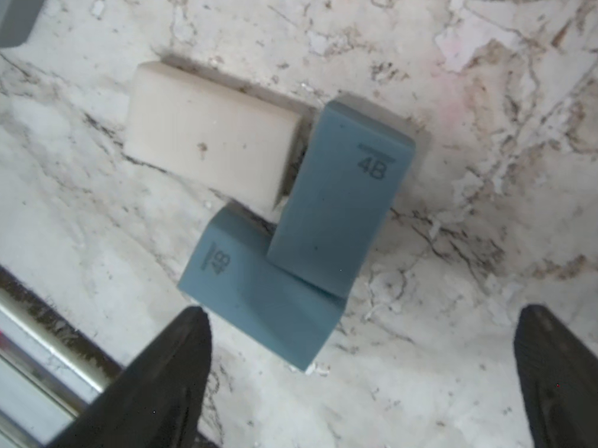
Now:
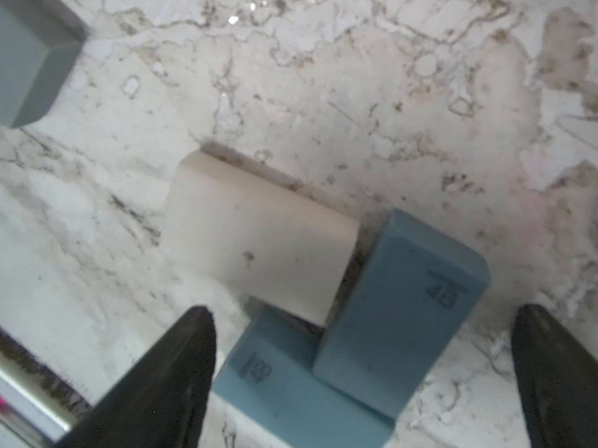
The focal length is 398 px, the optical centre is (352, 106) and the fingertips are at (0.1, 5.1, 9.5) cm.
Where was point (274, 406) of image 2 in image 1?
[234, 296]
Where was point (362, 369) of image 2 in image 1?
[310, 250]
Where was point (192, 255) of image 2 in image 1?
[151, 153]
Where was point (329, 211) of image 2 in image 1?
[274, 107]
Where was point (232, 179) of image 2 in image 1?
[184, 79]
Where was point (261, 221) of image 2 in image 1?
[210, 114]
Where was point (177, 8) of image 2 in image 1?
out of view
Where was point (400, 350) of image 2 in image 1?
[342, 227]
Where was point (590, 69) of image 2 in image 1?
out of view
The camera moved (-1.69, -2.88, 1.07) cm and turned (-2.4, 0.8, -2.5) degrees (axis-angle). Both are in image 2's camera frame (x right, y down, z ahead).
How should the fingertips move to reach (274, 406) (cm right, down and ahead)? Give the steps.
In image 1: (234, 296)
Lens distortion: small
Corrected for the turn = (234, 296) rotated by (2.4, -0.8, 2.5) degrees = (222, 271)
Shift in y = 271 - 406 = -135 px
Pixels from centre = 271 - 106 = 165 px
Depth = (focal length * move down - pixels from centre * move ahead) / shift = (398 * (-2.88) - 165 * 1.07) / (-135) = (-1146.24 - 176.55) / (-135) = -1322.79 / (-135) = 9.8 cm
Right of the camera ≈ -1.9 cm
Down from the camera ≈ 7.0 cm
Offset = (right, down, depth) - fingertips = (-1.9, 7.0, 9.8) - (0.1, 5.1, 9.5) = (-2.0, 1.9, 0.3) cm
Would closing now pinch that exact spot? no
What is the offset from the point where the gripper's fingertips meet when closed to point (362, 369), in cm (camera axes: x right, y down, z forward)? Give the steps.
In image 1: (310, 250)
Lens distortion: small
Corrected for the turn = (310, 250) rotated by (2.4, -0.8, 2.5) degrees = (299, 230)
Shift in y = 230 - 369 = -139 px
Pixels from centre = 230 - 106 = 124 px
Depth = (focal length * move down - pixels from centre * move ahead) / shift = (398 * (-2.88) - 124 * 1.07) / (-139) = (-1146.24 - 132.68) / (-139) = -1278.92 / (-139) = 9.2 cm
Right of the camera ≈ 0.2 cm
Down from the camera ≈ 5.7 cm
Offset = (right, down, depth) - fingertips = (0.2, 5.7, 9.2) - (0.1, 5.1, 9.5) = (0.1, 0.6, -0.3) cm
Would closing now pinch that exact spot? yes
